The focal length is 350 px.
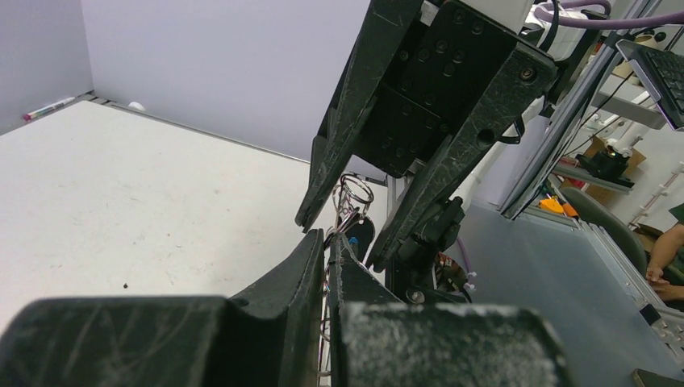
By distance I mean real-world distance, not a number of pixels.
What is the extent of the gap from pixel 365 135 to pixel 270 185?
50.3 centimetres

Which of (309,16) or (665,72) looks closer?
(665,72)

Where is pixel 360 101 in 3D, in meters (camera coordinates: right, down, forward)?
(0.010, -0.045, 0.164)

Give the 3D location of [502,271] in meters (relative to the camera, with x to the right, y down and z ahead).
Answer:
(0.305, 0.138, 0.655)

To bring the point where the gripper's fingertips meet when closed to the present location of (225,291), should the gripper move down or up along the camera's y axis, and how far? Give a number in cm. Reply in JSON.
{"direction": "down", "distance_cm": 10.9}

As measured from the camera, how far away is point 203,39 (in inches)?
29.22

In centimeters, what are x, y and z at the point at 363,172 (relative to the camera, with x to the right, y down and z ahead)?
(5.6, -6.2, 84.2)

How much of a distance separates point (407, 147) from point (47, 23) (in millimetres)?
839

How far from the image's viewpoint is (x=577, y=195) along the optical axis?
1042 mm

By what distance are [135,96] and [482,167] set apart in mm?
802

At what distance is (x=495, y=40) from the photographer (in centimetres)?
15.8

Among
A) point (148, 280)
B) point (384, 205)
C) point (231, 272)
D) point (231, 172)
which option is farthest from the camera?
point (384, 205)

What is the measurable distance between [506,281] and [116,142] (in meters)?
0.79

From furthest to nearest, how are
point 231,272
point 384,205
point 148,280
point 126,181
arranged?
point 384,205 → point 126,181 → point 231,272 → point 148,280

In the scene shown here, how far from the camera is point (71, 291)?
412 millimetres

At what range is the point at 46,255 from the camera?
17.38 inches

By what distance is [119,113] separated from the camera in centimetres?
76.2

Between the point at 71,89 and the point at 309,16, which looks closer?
the point at 309,16

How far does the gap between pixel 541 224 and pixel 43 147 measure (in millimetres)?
1054

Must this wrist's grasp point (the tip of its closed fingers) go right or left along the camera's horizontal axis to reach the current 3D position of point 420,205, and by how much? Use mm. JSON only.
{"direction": "right", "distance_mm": 43}

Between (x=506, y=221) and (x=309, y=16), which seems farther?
(x=506, y=221)

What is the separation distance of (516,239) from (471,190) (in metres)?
0.34

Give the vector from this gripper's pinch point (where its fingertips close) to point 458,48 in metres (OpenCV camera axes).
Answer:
(0.061, -0.087, 0.014)

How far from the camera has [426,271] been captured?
577 mm

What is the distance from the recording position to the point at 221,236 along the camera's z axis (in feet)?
1.79

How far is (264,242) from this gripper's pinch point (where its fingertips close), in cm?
43.0

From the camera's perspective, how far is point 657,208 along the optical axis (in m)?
2.06
